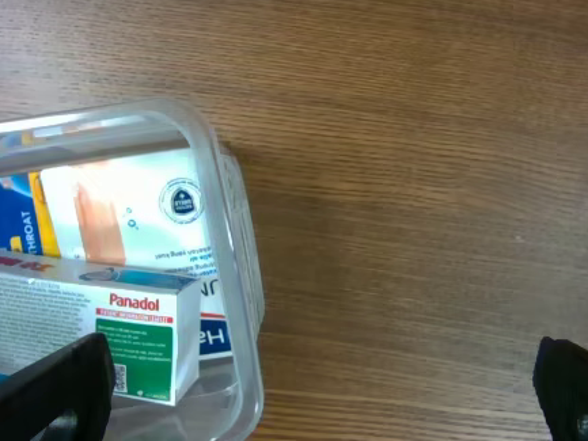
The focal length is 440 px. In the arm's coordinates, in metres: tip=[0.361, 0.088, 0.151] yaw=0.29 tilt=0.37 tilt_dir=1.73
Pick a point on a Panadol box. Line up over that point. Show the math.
Panadol box: at (15, 303)
Spot straight below the gripper: (323, 237)
Offset right in the picture ~ -0.134 m
Offset up in the picture ~ -0.018 m
Picture right, in the arm's axes = (cos(yaw), sin(yaw)) = (cos(0.29), sin(0.29)) = (0.958, 0.286)
Picture up, in the arm's axes = (-sin(yaw), cos(yaw)) = (-0.286, 0.958)
Move = offset right * picture right + offset up * picture up = -0.134 * (0.958, 0.286) + (-0.018) * (-0.286, 0.958) = (-0.123, -0.056) m
New position = tip + move = (0.361, 0.088) + (-0.123, -0.056) = (0.238, 0.032) m
Length of the move = sqrt((-0.123)**2 + (-0.056)**2) = 0.135 m
Lined up before moving (within 0.02 m)? 0.135 >= 0.02, so no
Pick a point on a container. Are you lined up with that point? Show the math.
Container: at (90, 135)
Spot straight below the gripper: (323, 237)
Offset right in the picture ~ -0.110 m
Offset up in the picture ~ 0.056 m
Picture right, in the arm's axes = (cos(yaw), sin(yaw)) = (cos(0.29), sin(0.29)) = (0.958, 0.286)
Picture up, in the arm's axes = (-sin(yaw), cos(yaw)) = (-0.286, 0.958)
Move = offset right * picture right + offset up * picture up = -0.110 * (0.958, 0.286) + 0.056 * (-0.286, 0.958) = (-0.121, 0.022) m
New position = tip + move = (0.361, 0.088) + (-0.121, 0.022) = (0.240, 0.110) m
Length of the move = sqrt((-0.121)**2 + 0.022**2) = 0.123 m
Lined up (within 0.02 m)? 0.123 >= 0.02, so no
